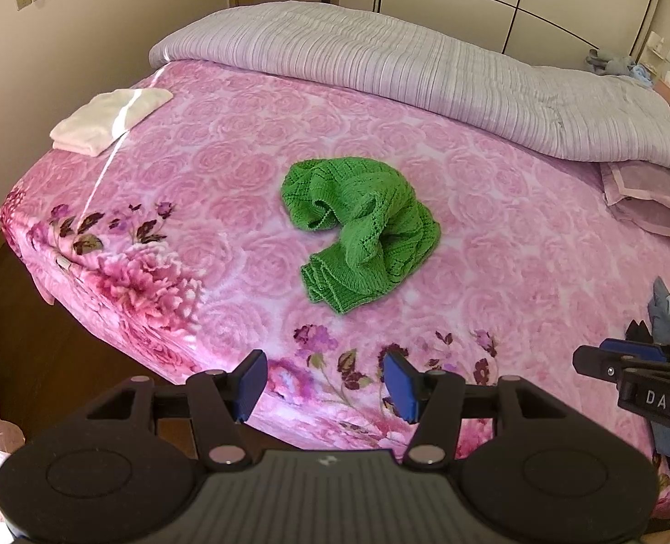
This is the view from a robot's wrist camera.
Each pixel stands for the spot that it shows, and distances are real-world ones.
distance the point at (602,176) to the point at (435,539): 118.7 centimeters
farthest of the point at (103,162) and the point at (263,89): the point at (263,89)
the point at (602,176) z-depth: 81.1 centimeters
